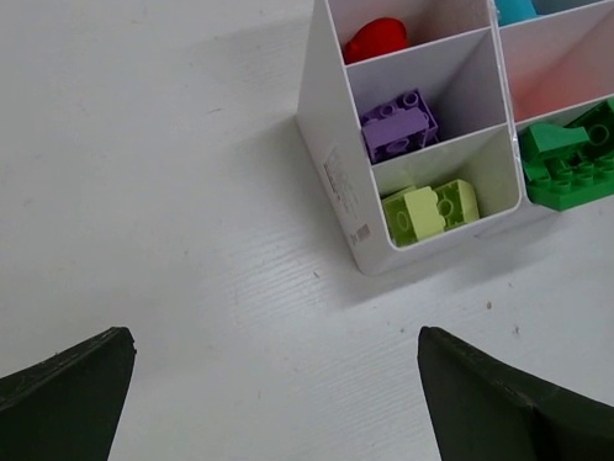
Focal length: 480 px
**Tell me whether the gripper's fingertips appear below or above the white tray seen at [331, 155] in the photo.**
The gripper's fingertips appear below the white tray seen at [331, 155] in the photo.

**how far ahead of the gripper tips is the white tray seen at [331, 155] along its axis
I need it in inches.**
Approximately 7.5 in.

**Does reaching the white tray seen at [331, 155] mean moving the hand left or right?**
That's right.

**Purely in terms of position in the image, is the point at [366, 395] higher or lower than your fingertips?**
In the image, the point at [366, 395] appears lower than the fingertips.

